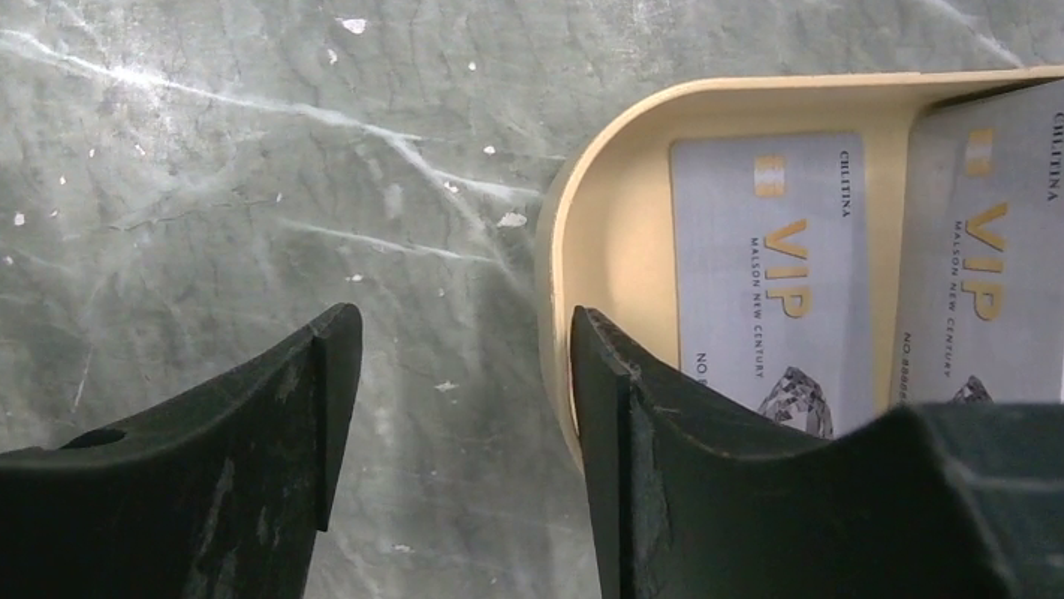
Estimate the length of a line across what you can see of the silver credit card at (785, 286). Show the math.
Real size ≈ 5.4 cm
Edge pixels: (678, 291), (868, 283)
Size in pixels = √((868 - 678)² + (291 - 283)²) = 190 px
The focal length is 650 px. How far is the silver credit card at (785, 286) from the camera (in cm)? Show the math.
Depth = focal length · real size / size in pixels = 650 · 5.4 / 190 = 18.5 cm
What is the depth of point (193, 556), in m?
0.068
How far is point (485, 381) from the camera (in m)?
0.179
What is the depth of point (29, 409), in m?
0.172
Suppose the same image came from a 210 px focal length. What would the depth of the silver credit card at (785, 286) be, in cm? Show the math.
Depth = focal length · real size / size in pixels = 210 · 5.4 / 190 = 6.0 cm
